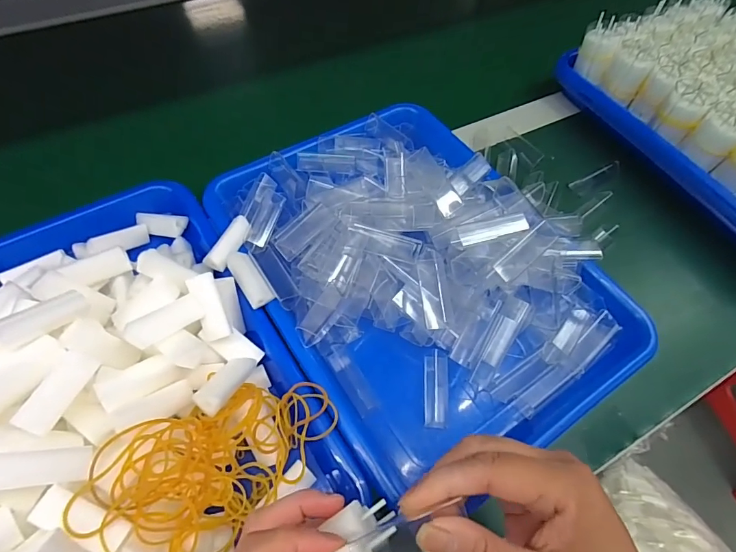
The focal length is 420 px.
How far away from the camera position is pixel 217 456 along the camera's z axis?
255 mm

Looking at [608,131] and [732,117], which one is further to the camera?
[608,131]

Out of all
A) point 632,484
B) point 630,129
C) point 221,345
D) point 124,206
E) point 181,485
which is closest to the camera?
point 181,485

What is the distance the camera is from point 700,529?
0.750 m

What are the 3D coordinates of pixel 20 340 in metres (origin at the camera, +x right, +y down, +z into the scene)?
(-0.199, 0.037, 0.241)

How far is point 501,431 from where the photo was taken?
1.010 ft

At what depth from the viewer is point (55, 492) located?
21.8cm

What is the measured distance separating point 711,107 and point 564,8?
0.205 m

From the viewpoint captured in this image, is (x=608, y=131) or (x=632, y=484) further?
(x=632, y=484)

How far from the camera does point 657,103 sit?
1.409 feet

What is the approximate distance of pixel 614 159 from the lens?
44.7 centimetres

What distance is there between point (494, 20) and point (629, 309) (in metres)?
0.376

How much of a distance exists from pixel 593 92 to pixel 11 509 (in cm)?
59.5

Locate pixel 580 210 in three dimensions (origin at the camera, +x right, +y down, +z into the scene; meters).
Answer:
(0.211, -0.065, 0.417)

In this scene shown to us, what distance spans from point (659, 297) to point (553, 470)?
0.295m

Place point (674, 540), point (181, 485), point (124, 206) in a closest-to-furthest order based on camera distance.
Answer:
point (181, 485) → point (124, 206) → point (674, 540)

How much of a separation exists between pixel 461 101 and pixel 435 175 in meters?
0.177

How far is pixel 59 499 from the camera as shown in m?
0.218

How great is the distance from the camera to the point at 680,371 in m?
0.353

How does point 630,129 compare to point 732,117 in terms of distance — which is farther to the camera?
point 630,129

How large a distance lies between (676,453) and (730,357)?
892 mm

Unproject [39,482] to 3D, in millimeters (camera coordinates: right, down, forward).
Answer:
(-169, 107, 217)

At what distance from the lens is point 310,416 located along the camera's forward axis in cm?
28.1
